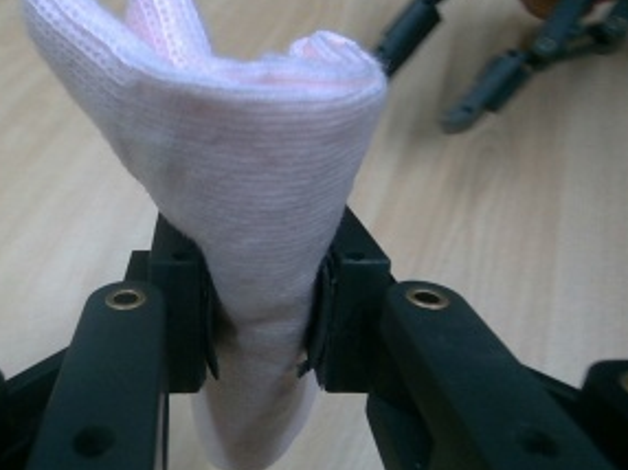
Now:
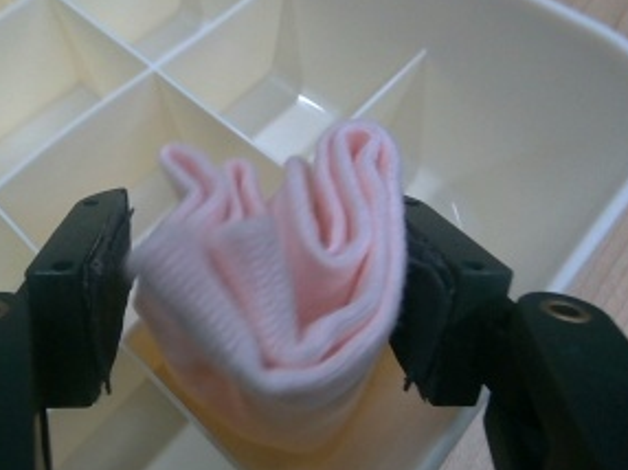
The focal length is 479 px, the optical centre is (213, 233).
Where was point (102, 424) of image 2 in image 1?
out of view
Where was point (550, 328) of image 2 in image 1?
on the gripper
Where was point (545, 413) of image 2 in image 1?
on the gripper
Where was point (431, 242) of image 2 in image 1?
on the gripper
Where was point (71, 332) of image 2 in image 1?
on the gripper
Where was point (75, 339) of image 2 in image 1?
on the gripper
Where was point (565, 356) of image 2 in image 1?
on the gripper
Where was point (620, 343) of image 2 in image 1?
on the gripper
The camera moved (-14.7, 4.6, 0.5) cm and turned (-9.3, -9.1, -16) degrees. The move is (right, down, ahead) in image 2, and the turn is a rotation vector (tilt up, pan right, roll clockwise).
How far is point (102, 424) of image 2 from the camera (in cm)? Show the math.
Same point in image 1: out of view, so can't triangulate
Depth by eye ≈ 14.7 cm
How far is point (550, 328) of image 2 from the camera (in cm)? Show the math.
Same point in image 1: it moves with the camera, so can't triangulate
Depth by eye ≈ 6.5 cm
